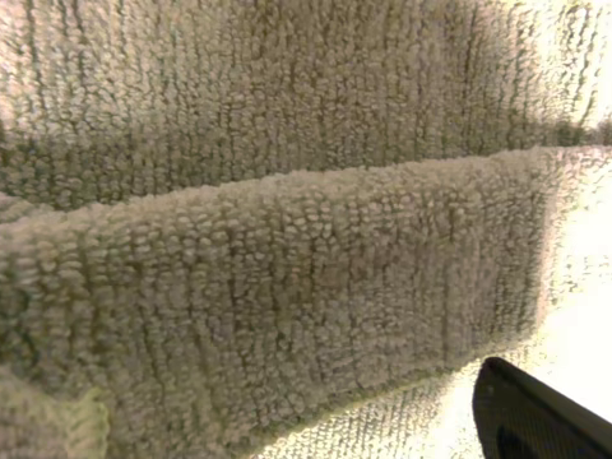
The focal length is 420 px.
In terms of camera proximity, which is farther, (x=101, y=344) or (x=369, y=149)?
(x=369, y=149)

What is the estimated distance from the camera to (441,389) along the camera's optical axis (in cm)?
10.9

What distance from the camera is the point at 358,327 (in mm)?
84

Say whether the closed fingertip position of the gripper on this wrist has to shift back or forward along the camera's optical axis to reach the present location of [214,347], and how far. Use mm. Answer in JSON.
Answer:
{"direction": "back", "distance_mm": 21}

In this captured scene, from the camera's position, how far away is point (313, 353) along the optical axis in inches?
3.20

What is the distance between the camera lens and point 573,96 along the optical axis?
0.363 feet

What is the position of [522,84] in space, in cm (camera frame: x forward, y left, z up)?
(10.6, -5.5, 3.7)

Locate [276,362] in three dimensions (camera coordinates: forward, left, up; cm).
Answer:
(7.9, 0.6, -2.6)

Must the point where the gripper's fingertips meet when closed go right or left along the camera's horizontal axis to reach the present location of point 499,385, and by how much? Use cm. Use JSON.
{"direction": "right", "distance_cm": 4.3}

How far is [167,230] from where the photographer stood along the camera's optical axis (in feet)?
0.22

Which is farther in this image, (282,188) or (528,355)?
(528,355)

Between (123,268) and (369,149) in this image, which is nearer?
(123,268)

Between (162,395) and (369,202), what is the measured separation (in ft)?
0.17

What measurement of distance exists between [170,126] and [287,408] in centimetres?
6.0

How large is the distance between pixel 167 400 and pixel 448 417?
7.9cm

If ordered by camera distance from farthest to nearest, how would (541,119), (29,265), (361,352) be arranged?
(541,119) > (361,352) > (29,265)

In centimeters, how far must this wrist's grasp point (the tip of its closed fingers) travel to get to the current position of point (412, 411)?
3.7

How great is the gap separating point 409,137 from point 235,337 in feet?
0.19

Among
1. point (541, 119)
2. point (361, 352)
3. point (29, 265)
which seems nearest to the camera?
point (29, 265)

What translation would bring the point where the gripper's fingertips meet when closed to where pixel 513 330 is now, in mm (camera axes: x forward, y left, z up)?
(4, -53, 10)

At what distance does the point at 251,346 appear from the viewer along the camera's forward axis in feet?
0.25

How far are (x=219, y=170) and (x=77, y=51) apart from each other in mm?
32

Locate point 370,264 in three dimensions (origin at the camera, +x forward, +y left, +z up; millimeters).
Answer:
(80, -12, -7)

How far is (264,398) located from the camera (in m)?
0.08

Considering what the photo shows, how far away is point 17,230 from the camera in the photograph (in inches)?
2.42

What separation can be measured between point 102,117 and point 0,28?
0.02m

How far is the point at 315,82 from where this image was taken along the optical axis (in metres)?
0.09
